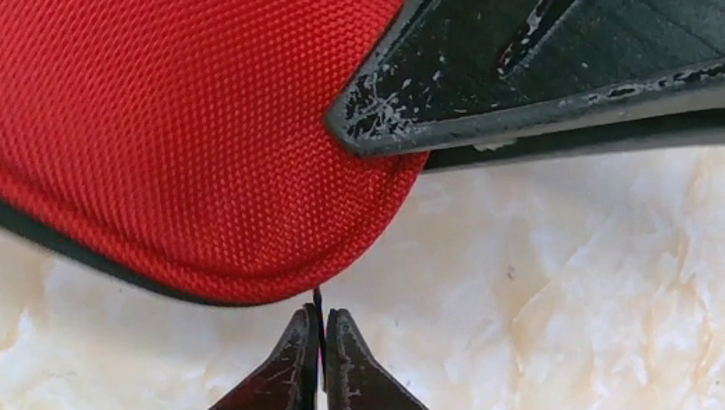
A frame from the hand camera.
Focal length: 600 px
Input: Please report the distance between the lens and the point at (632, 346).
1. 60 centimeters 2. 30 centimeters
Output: 2
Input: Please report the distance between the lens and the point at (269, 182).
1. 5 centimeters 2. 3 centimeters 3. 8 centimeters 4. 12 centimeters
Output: 4
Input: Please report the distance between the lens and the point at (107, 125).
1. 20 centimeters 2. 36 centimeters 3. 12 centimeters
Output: 3
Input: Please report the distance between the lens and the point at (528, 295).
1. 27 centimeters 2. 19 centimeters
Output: 1
